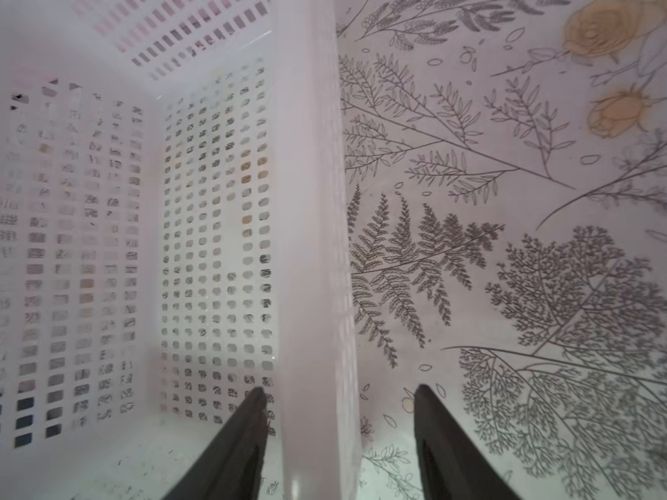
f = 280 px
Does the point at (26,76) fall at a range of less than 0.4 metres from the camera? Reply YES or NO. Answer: YES
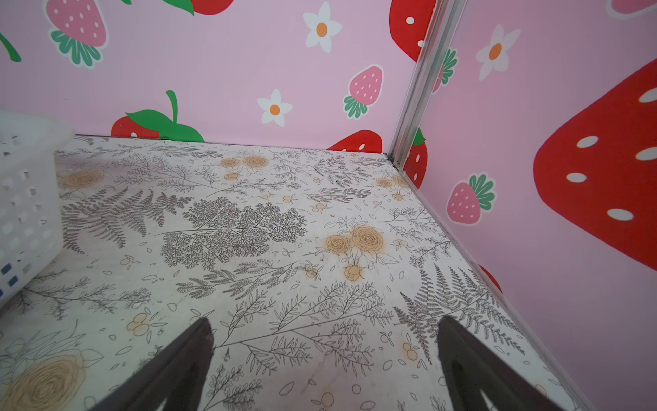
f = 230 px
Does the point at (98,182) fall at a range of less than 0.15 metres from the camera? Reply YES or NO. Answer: NO
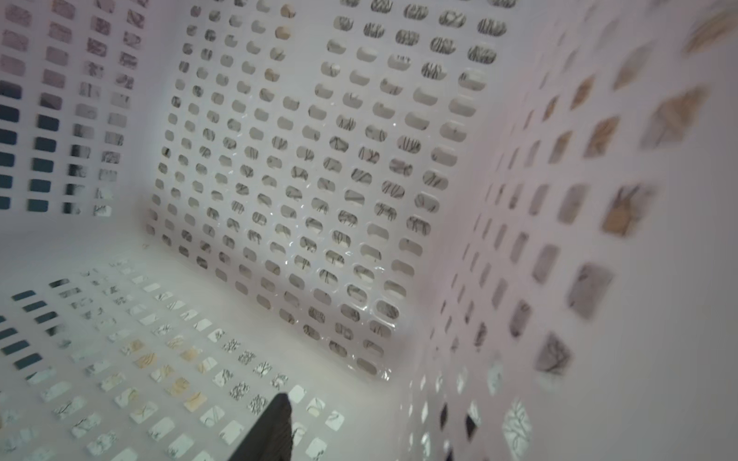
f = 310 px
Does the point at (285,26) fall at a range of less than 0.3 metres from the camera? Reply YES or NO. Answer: YES
